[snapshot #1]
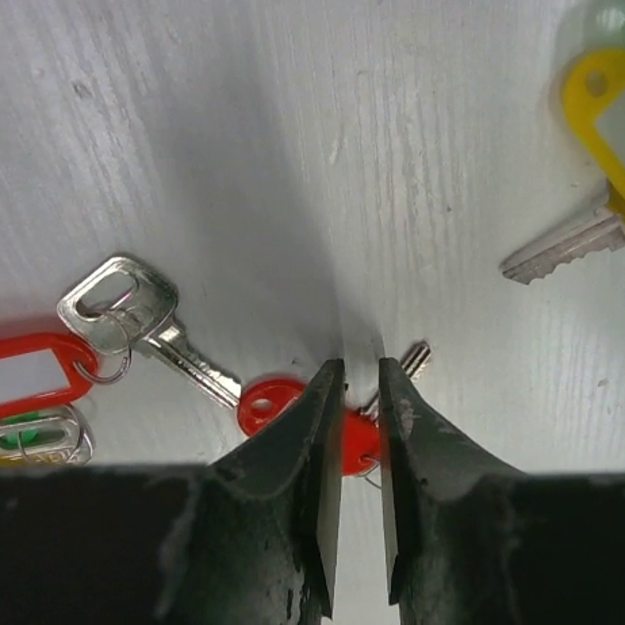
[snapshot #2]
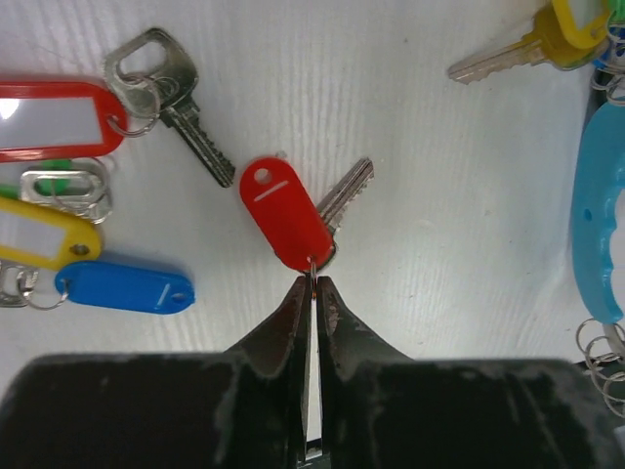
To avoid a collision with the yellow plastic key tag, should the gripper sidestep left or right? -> Right.
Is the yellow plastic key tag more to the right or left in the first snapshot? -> Right.
